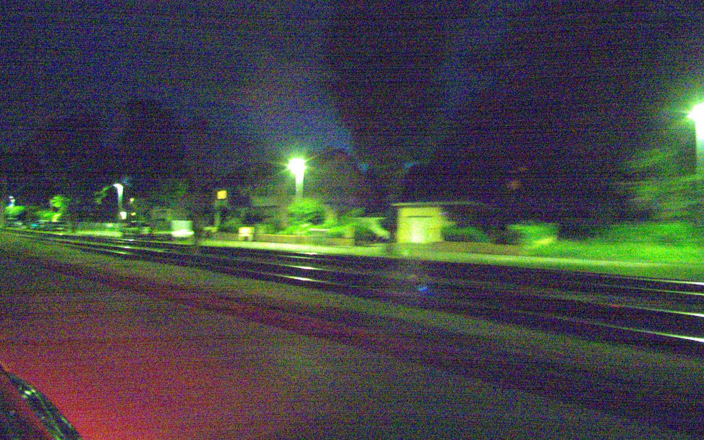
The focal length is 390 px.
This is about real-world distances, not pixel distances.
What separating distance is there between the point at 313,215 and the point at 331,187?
428 inches

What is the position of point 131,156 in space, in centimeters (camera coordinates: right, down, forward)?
(-1704, -479, 2971)

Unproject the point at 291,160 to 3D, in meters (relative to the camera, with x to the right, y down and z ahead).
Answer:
(-7.65, -7.25, 48.49)

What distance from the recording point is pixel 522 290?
358 inches

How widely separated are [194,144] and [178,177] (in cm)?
1518

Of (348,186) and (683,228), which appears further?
(348,186)

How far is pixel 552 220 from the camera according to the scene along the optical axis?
1173 inches

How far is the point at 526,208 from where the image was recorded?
104ft

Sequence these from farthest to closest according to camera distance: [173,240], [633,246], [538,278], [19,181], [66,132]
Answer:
[19,181]
[66,132]
[173,240]
[633,246]
[538,278]

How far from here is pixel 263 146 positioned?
1845 centimetres

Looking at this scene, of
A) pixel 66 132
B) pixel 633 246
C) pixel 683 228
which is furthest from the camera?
pixel 66 132

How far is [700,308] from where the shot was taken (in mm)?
7256

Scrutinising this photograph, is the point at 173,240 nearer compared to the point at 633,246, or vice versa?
the point at 633,246

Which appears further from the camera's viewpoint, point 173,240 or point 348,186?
point 348,186

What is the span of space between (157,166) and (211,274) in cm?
2213

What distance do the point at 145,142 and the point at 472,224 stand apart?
25.5 metres

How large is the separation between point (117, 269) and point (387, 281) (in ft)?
27.4

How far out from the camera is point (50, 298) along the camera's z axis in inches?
322

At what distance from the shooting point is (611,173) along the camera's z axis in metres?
29.3

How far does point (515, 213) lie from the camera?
31322mm

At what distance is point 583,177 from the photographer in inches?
1125

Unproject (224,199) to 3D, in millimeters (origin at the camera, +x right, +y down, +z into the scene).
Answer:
(-17443, -2674, 52592)

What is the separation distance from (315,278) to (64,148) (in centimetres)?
4238
